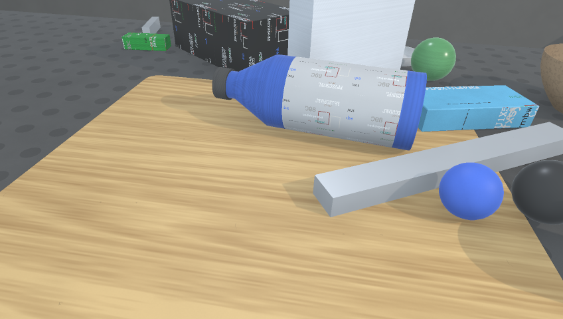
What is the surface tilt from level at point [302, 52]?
90 deg.
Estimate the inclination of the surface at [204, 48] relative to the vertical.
0 deg.
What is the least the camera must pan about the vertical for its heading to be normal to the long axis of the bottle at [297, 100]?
17 deg.
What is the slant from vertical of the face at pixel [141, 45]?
0 deg.
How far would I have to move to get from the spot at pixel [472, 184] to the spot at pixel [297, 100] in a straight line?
6 inches.
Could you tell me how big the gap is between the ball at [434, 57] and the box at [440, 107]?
2 inches.
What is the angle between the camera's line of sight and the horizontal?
34 deg.
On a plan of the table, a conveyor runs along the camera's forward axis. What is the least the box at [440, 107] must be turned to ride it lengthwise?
82 deg.
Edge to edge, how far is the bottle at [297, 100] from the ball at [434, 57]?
5 inches.
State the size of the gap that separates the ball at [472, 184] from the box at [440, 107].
4 inches.
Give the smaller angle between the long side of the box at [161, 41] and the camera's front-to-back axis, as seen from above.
87 deg.
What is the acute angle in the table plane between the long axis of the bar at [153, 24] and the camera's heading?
5 deg.
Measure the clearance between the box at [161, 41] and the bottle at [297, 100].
9 inches.
